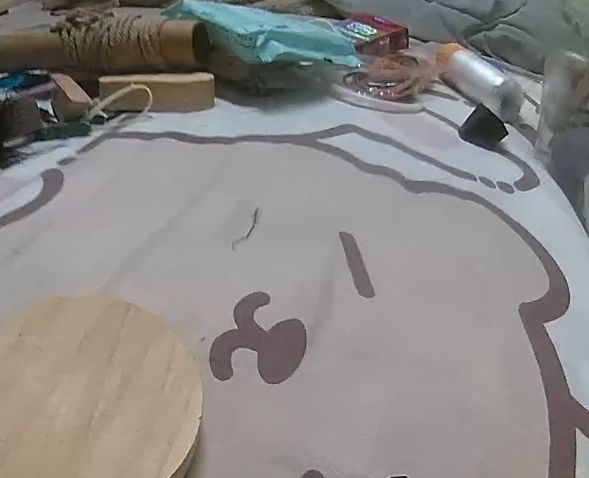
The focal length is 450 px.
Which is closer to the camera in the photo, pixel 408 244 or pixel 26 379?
pixel 26 379

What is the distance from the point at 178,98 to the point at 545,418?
0.28 m

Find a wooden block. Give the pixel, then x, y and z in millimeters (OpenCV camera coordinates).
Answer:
(157, 90), at (-89, -108, 300)

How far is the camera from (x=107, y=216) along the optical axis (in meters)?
0.20

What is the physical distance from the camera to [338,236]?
19.3 centimetres

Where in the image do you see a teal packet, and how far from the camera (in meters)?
(260, 32), 0.285 meters

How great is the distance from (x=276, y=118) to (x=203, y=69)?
0.08 m

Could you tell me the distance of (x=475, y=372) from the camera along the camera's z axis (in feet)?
0.46

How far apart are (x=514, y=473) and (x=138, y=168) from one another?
8.60 inches

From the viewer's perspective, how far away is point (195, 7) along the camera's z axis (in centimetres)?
32.9

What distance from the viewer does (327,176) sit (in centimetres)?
23.6

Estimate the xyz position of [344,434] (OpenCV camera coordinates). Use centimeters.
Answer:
(1.6, 5.3, 11.8)

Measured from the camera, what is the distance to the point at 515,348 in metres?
0.15

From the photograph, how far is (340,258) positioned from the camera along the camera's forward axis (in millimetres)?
181

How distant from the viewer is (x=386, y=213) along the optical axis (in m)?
0.21

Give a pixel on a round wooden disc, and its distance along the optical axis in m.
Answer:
(81, 411), 0.094 m

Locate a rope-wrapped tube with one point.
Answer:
[105,43]

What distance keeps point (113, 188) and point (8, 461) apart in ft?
0.52

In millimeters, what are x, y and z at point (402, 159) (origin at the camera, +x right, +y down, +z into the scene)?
(65, -48, 263)

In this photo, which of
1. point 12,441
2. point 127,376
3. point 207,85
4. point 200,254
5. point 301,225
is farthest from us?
point 207,85

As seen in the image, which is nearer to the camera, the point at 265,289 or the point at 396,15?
the point at 265,289
